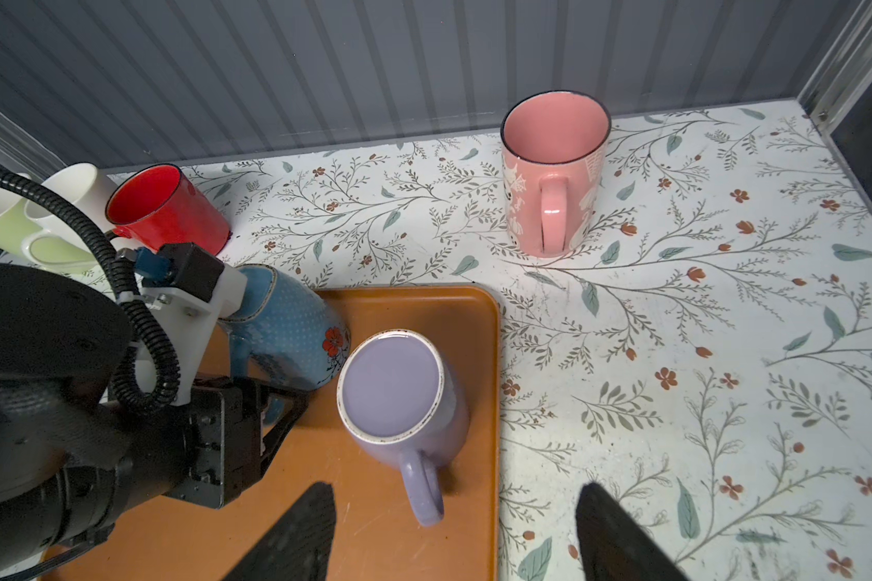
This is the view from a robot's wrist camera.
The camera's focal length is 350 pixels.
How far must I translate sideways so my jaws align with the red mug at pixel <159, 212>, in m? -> 0.315 to the left
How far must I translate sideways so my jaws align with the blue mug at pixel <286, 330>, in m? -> 0.126 to the left
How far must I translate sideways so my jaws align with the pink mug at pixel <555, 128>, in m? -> 0.096 to the right
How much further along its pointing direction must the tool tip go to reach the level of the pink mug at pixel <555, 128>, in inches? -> 11.5
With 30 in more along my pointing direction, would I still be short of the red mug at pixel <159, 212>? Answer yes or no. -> no
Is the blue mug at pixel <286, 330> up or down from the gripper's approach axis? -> down
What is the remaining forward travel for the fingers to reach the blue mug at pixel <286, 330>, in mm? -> 167
